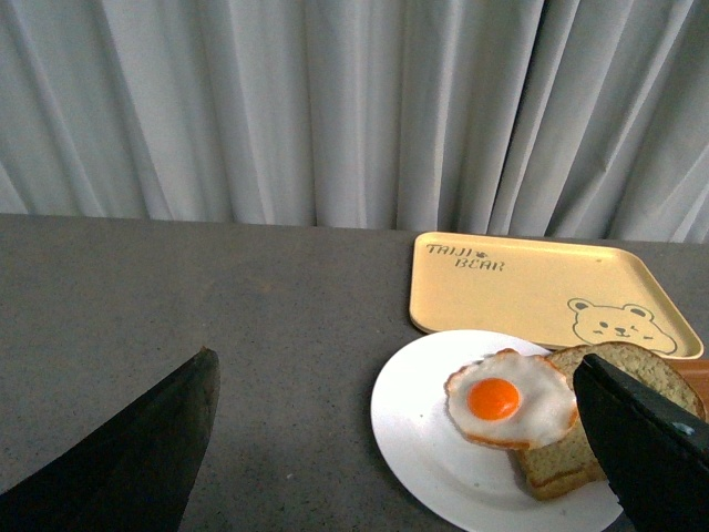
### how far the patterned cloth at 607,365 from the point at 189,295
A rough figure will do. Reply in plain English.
This photo doesn't show any patterned cloth.

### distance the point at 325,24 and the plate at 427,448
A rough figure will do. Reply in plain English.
Around 19 inches, point to point.

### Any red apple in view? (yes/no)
no

